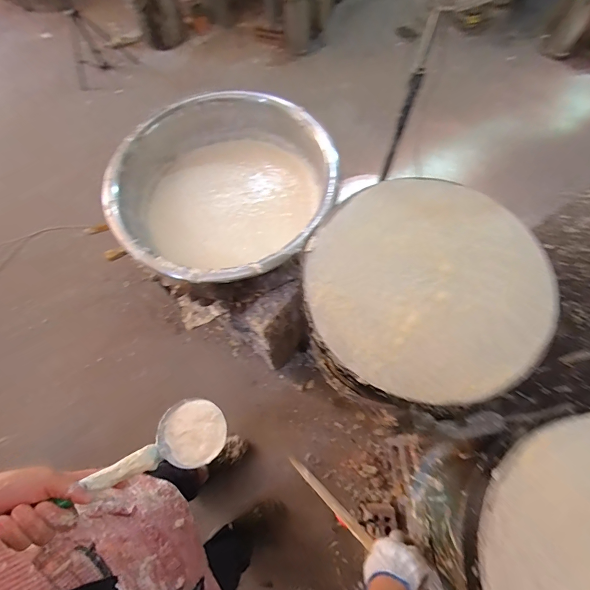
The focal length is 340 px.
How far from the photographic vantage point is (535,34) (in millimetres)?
1756

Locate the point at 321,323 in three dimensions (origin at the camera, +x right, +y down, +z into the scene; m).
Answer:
(0.041, 0.043, 0.523)

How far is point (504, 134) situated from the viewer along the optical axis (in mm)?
1550

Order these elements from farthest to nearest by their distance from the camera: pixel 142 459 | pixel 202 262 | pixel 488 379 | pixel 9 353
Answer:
pixel 9 353 → pixel 202 262 → pixel 488 379 → pixel 142 459

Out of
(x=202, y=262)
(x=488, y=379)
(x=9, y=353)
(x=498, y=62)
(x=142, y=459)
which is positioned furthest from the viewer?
(x=498, y=62)

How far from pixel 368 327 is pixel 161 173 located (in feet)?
2.174

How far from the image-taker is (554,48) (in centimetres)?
166.0

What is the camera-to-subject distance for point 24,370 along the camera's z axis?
130.6cm

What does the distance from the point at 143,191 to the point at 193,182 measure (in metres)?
0.121

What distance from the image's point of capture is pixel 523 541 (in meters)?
0.422

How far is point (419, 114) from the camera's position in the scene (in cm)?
104.0

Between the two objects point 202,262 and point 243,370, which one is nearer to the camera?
point 202,262

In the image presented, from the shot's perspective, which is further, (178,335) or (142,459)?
(178,335)

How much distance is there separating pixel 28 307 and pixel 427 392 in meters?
1.576

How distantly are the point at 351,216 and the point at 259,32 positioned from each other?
2043 mm

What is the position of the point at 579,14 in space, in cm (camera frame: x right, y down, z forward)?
(125.9, -124.4, 152.7)

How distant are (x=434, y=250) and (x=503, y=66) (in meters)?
1.717

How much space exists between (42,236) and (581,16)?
2642mm

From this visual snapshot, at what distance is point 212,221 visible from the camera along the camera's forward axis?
841 millimetres

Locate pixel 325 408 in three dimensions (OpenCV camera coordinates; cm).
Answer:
(11.0, 41.3, 125.6)

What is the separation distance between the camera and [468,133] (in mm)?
1519

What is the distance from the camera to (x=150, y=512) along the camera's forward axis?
58.8cm

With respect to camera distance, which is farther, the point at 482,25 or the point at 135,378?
the point at 482,25
